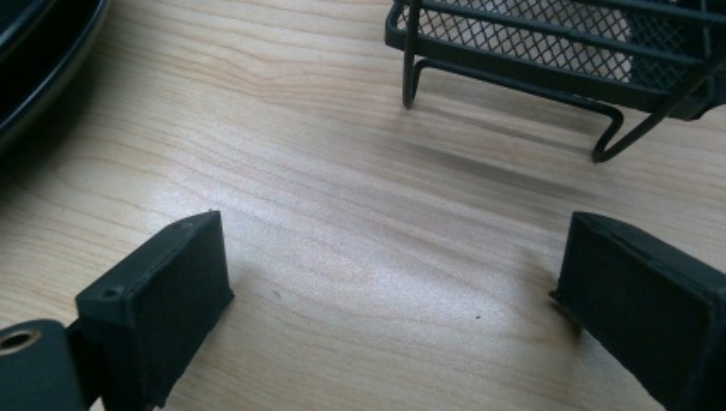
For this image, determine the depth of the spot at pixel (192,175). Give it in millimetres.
115mm.
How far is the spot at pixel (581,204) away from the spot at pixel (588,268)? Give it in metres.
0.040m.
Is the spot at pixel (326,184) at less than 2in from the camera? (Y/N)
N.
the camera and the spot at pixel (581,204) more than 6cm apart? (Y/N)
Y.
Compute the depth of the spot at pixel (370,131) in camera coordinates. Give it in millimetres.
123mm.
